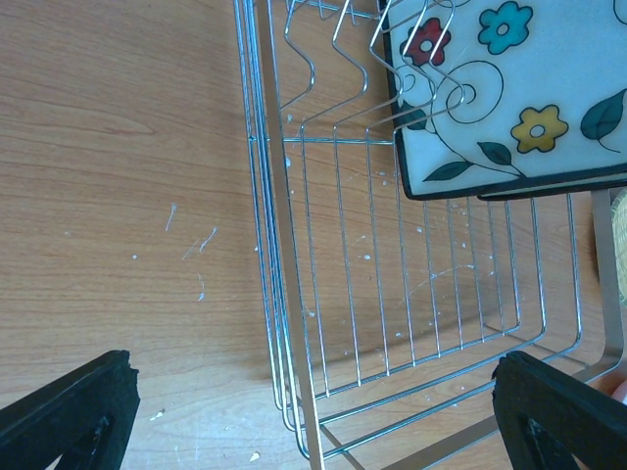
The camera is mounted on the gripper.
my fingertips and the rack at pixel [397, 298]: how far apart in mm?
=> 276mm
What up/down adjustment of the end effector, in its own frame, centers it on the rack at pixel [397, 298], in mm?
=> 131mm down
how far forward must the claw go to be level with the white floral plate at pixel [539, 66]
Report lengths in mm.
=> 217mm
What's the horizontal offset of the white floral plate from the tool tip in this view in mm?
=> 154mm to the right
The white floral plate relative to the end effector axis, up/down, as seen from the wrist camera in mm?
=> 69mm up
